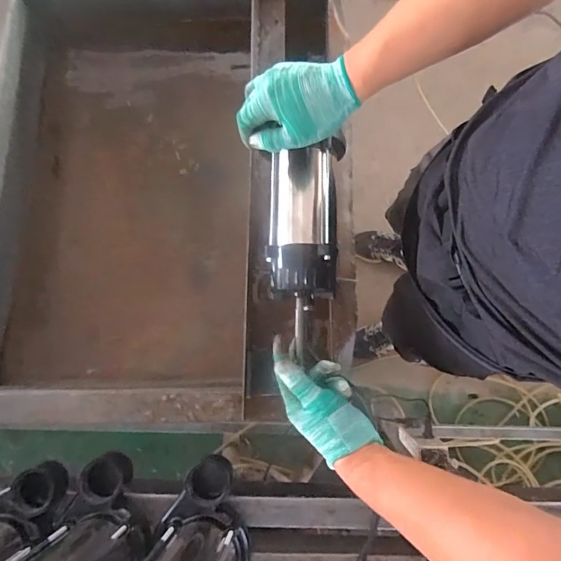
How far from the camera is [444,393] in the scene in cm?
122.6

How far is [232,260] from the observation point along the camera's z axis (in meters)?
0.798

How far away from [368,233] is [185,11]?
828mm

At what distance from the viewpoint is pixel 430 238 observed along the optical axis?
42.2 cm

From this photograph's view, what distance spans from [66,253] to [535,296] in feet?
2.611

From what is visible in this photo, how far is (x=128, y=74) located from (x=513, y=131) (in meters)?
0.772

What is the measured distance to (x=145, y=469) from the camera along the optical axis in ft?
4.323

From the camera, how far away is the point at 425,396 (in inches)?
48.31

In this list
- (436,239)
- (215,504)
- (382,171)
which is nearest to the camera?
(436,239)

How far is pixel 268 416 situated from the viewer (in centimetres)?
54.9

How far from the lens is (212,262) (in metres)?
0.793

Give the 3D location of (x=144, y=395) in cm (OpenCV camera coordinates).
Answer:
(-18.6, 15.9, 58.1)

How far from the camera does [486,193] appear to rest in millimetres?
318

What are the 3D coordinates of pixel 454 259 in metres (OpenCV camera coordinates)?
(0.179, -0.022, 0.383)

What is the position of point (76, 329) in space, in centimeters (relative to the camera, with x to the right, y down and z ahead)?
(-38.5, 9.1, 80.8)

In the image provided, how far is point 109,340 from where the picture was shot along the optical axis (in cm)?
82.9

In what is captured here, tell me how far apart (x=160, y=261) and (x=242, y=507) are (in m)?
0.451

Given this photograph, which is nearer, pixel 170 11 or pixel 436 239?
pixel 436 239

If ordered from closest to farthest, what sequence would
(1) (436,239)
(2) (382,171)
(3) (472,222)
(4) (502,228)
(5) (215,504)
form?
1. (4) (502,228)
2. (3) (472,222)
3. (1) (436,239)
4. (5) (215,504)
5. (2) (382,171)

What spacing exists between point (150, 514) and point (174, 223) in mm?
489

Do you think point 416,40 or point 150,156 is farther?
point 150,156

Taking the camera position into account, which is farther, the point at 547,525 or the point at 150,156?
the point at 150,156

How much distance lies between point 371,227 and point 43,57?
3.339 feet
